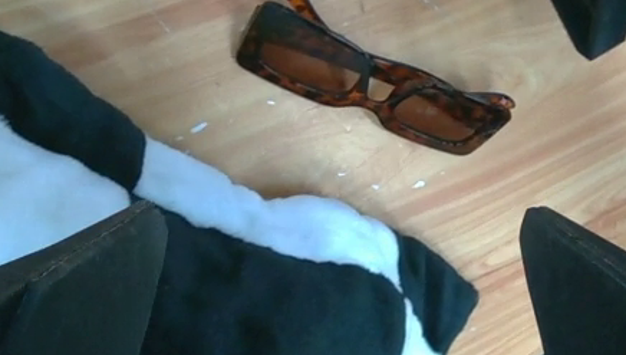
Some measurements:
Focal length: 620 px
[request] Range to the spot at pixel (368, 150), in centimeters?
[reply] 33.9 cm
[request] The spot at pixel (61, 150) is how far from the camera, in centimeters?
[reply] 22.7 cm
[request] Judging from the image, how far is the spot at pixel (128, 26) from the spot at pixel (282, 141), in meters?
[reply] 0.094 m
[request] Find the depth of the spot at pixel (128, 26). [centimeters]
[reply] 29.6 cm
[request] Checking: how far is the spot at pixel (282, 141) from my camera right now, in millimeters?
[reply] 326 mm
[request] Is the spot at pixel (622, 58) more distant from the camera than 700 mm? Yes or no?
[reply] no
